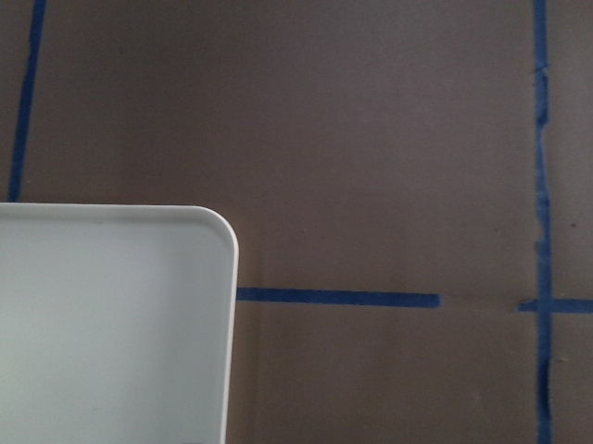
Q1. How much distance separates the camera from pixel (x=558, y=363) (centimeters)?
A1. ~29.7 centimeters

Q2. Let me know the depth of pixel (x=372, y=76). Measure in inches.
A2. ~13.0 inches

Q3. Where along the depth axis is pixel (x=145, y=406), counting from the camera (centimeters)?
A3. ~30.4 centimeters

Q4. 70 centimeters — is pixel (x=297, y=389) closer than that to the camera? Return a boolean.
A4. true

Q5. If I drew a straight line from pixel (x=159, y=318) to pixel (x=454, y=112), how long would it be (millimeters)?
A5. ~268 millimeters

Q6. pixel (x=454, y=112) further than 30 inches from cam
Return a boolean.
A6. false

